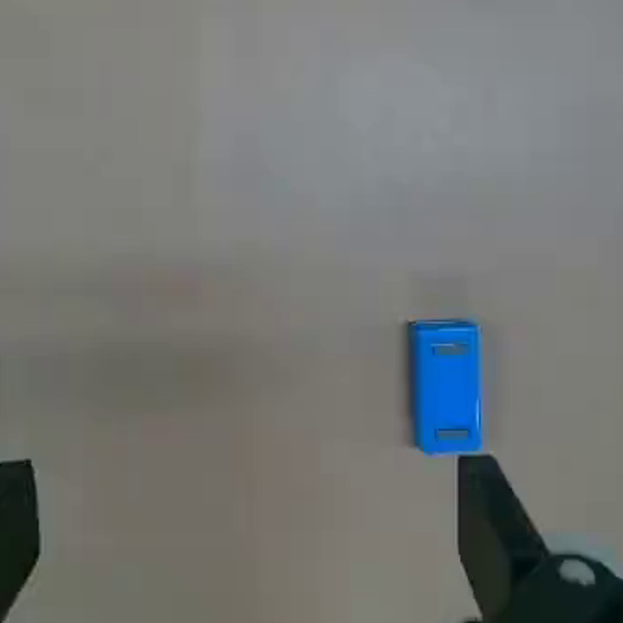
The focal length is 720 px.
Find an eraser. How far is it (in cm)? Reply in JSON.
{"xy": [444, 387], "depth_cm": 59.9}
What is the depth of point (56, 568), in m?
0.64
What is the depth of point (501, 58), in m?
0.62
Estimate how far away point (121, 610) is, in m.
0.64
